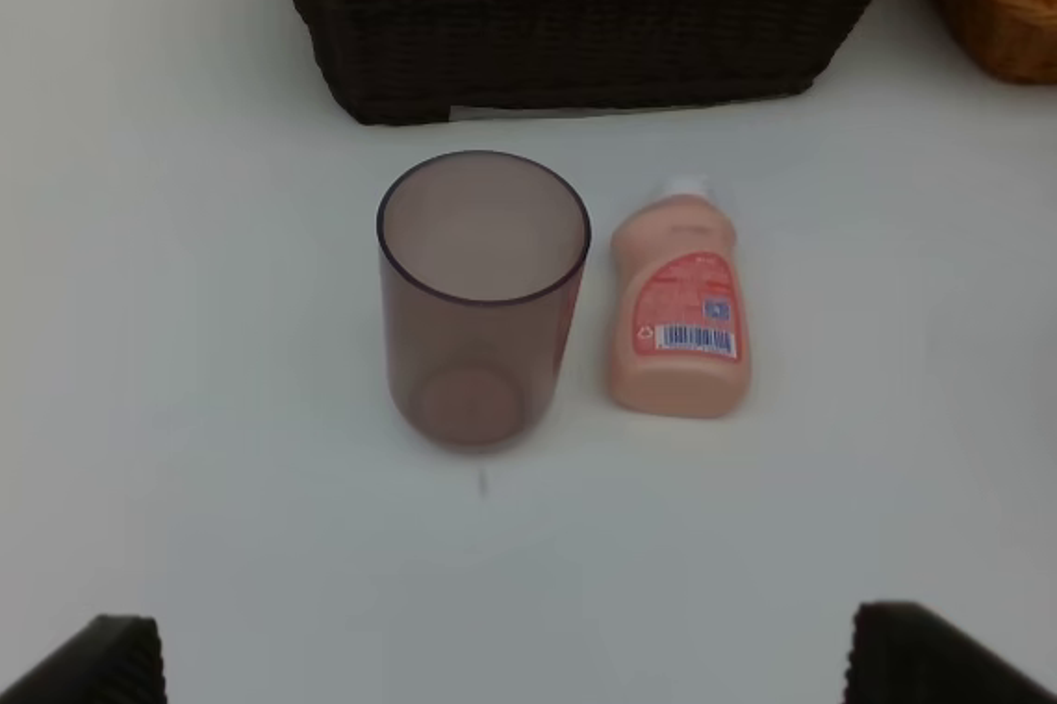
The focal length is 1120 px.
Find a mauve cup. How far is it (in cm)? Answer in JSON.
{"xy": [483, 230], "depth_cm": 37.6}
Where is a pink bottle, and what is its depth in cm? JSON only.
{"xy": [679, 360], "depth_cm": 41.5}
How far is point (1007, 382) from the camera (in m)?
0.46
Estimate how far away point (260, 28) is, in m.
0.56
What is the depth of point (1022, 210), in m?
0.52
